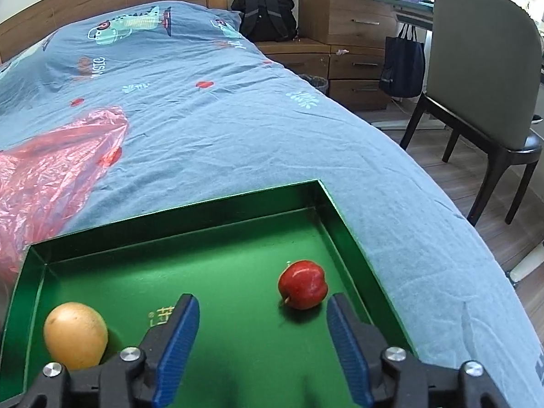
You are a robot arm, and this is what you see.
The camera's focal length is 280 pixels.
Edge to edge, the apple spans 32 millimeters.
From the lens, the red bag is about 331 millimeters away.
In the comparison between the bed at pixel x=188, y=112 and the apple, the closer to the camera is the apple.
